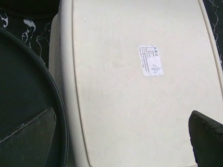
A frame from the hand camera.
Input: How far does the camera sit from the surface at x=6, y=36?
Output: Looks like 20.6 cm.
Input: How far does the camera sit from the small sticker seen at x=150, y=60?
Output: Looks like 31.7 cm.
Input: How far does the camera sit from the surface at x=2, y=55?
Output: Looks like 20.7 cm.
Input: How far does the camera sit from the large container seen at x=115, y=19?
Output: Looks like 32.2 cm.
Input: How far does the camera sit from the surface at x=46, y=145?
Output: Looks like 13.5 cm.
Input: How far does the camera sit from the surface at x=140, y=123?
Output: Looks like 28.5 cm.
